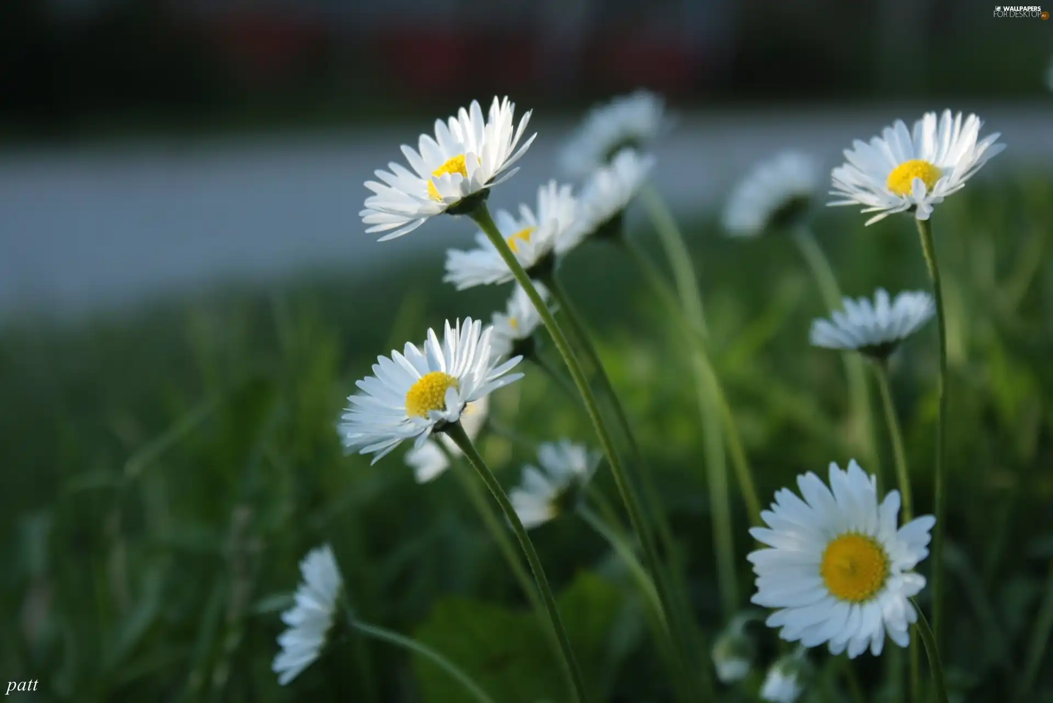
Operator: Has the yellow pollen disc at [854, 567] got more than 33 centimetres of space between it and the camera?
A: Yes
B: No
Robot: B
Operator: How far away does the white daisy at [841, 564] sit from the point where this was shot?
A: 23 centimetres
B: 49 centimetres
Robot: A
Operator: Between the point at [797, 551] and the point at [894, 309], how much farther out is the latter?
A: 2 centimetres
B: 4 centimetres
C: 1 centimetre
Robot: B
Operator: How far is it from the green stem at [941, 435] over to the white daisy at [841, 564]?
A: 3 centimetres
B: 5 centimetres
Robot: A
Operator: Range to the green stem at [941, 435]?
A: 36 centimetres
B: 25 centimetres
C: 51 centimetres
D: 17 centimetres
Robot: B
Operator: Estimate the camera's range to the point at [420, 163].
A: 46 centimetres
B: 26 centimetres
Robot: B
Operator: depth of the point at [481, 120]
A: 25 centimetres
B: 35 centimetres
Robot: A
